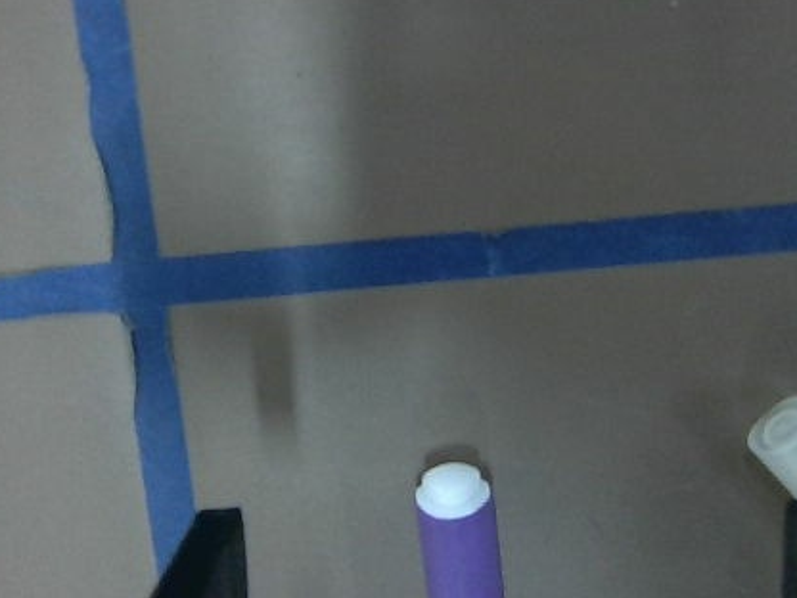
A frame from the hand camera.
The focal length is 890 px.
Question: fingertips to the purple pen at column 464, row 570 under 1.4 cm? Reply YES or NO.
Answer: NO

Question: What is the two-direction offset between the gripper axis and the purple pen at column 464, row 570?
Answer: 0.8 cm to the left, 2.0 cm down

